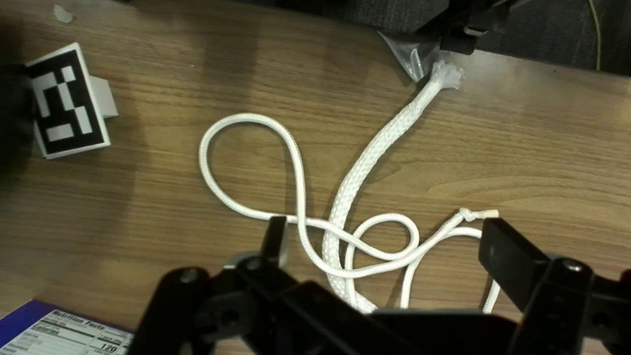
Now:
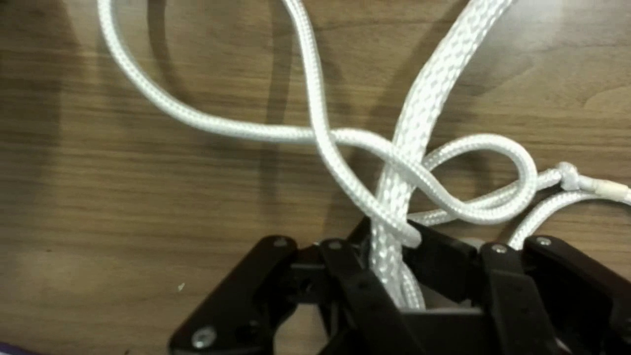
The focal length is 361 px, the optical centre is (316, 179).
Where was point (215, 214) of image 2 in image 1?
[221, 242]
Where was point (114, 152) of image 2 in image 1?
[164, 205]
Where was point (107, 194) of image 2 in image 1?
[158, 228]
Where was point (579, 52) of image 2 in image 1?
[425, 164]
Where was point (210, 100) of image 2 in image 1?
[222, 179]
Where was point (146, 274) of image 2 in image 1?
hidden
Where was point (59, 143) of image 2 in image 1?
[132, 199]
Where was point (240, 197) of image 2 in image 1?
[236, 233]
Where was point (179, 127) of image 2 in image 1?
[203, 193]
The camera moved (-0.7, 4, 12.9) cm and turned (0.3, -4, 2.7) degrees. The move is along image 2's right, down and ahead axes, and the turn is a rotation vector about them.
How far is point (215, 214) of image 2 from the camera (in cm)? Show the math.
In image 1: (221, 242)
Lens distortion: small
Corrected for the turn = (221, 242) rotated by (-0.3, 4, -2.7) degrees = (250, 247)
Disparity in x = 250 - 215 = 35 px
Pixels from centre = 250 - 316 = -66 px
Depth = (focal length · move right - pixels from centre · move ahead) / disparity = (361 · (-0.7) - (-66) · 12.9) / 35 = (-252.7 - (-851.4)) / 35 = 598.7 / 35 = 17.1 cm
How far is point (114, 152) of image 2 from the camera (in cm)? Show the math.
In image 1: (164, 205)
Lens distortion: small
Corrected for the turn = (164, 205) rotated by (-0.3, 4, -2.7) degrees = (194, 213)
Disparity in x = 194 - 114 = 80 px
Pixels from centre = 194 - 316 = -122 px
Depth = (focal length · move right - pixels from centre · move ahead) / disparity = (361 · (-0.7) - (-122) · 12.9) / 80 = (-252.7 - (-1573.8)) / 80 = 1321.1 / 80 = 16.5 cm
